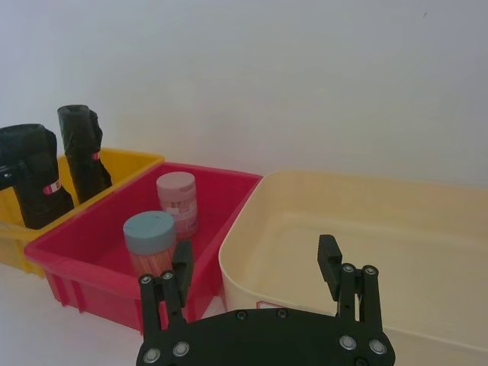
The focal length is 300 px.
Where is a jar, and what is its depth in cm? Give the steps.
Pixel: (177, 188)
Edges: (161, 207), (196, 203)
Size in the image = sqrt((196 - 161)^2 + (207 - 203)^2) = 35 px
Physical size ≈ 4.5 cm
Distance from the camera = focal length * physical size / size in the image = 300 * 4.5 / 35 = 38.6 cm
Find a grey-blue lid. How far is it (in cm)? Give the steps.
Pixel: (149, 232)
Edges: (125, 237), (174, 227)
Size in the image = sqrt((174 - 125)^2 + (237 - 227)^2) = 50 px
Physical size ≈ 4.6 cm
Distance from the camera = focal length * physical size / size in the image = 300 * 4.6 / 50 = 27.6 cm
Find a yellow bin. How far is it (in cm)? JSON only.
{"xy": [124, 165], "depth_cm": 52.4}
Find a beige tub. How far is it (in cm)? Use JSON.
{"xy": [422, 232], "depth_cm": 41.1}
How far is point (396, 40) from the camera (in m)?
0.379
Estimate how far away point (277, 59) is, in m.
0.444
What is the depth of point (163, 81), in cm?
52.5
